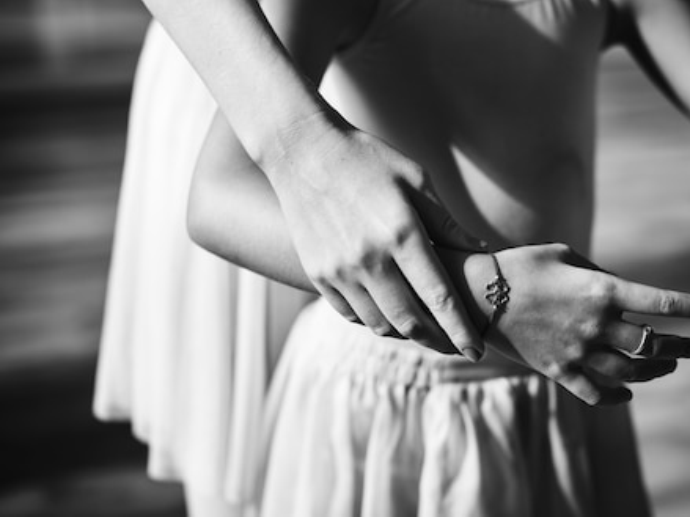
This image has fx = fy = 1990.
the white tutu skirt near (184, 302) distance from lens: 5 ft
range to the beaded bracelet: 4 ft
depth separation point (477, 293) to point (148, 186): 2 ft
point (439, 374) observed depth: 5 ft
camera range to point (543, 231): 5 ft
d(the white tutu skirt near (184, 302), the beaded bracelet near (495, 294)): 2 ft
